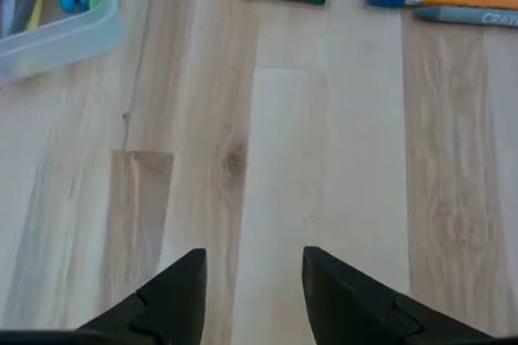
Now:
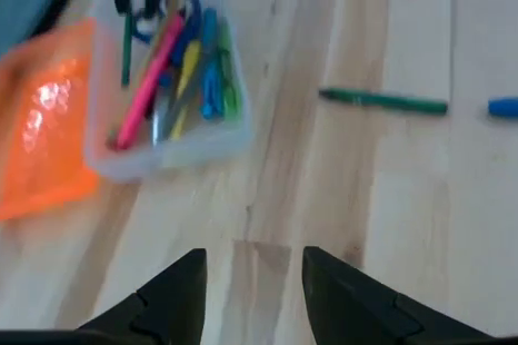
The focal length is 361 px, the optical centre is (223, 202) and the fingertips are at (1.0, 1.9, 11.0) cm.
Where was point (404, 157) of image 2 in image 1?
[285, 50]
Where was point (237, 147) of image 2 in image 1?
[108, 43]
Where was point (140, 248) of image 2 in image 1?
[4, 169]
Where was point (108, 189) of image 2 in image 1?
out of view
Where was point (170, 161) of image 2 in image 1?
[29, 63]
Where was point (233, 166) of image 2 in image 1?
[106, 68]
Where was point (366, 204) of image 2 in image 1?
[248, 102]
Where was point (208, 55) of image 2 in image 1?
out of view
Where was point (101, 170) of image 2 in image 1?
out of view
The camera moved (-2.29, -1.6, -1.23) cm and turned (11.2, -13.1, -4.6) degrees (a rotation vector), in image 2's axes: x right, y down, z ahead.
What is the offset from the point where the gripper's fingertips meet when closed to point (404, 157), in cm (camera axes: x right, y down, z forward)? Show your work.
Same point in image 1: (285, 50)
Lens distortion: small
Corrected for the turn = (285, 50) rotated by (-11.2, 13.1, 4.6) degrees = (378, 129)
Disparity in y = 129 - 157 = -28 px
Pixels from centre = 129 - 202 = -73 px
Depth = (focal length * move down - pixels from centre * move ahead) / disparity = (361 * (-1.6) - (-73) * (-1.23)) / (-28) = (-577.6 - 89.79) / (-28) = -667.39 / (-28) = 23.8 cm
Right of the camera = (x - centre x) * depth / focal length = (404 - 223) * 23.8 / 361 = 11.9 cm
Down from the camera = (y - centre y) * depth / focal length = (157 - 202) * 23.8 / 361 = -3.0 cm
Offset = (right, down, depth) - fingertips = (11.9, -3.0, 23.8) - (1.0, 1.9, 11.0) = (10.9, -4.9, 12.8) cm
Between the fingers? no
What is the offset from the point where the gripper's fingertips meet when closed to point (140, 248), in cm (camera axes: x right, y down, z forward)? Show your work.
Same point in image 1: (4, 169)
Lens distortion: small
Corrected for the turn = (4, 169) rotated by (-11.2, 13.1, 4.6) degrees = (105, 227)
Disparity in x = 105 - 140 = -35 px
Pixels from centre = 105 - 223 = -118 px
Depth = (focal length * move right - pixels from centre * move ahead) / disparity = (361 * (-2.29) - (-118) * (-1.23)) / (-35) = (-826.69 - 145.14) / (-35) = -971.83 / (-35) = 27.8 cm
Right of the camera = (x - centre x) * depth / focal length = (140 - 223) * 27.8 / 361 = -6.4 cm
Down from the camera = (y - centre y) * depth / focal length = (248 - 202) * 27.8 / 361 = 3.5 cm
Offset = (right, down, depth) - fingertips = (-6.4, 3.5, 27.8) - (1.0, 1.9, 11.0) = (-7.4, 1.6, 16.8) cm
Between the fingers? no
